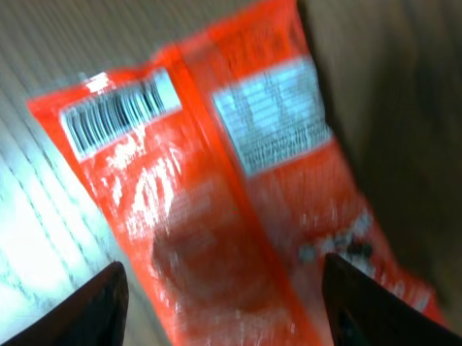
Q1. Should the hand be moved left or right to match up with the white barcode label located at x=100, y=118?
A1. Left.

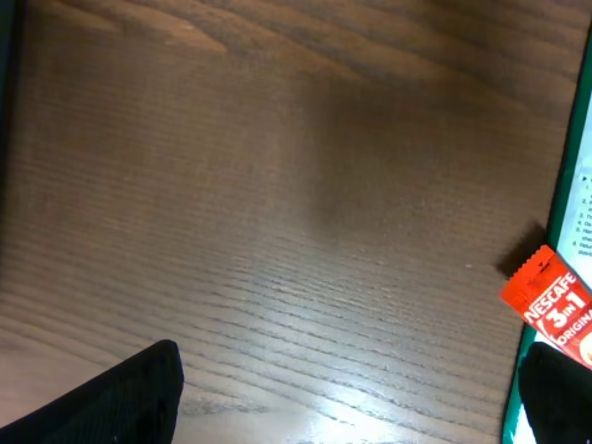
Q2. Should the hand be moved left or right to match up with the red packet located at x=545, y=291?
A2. Right.

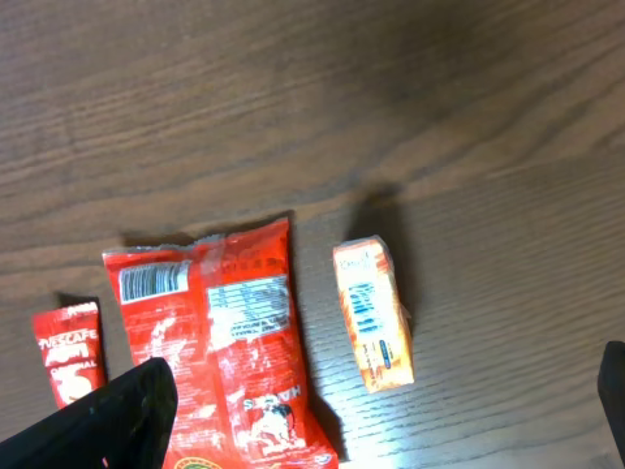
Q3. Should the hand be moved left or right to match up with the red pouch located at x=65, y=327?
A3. Left.

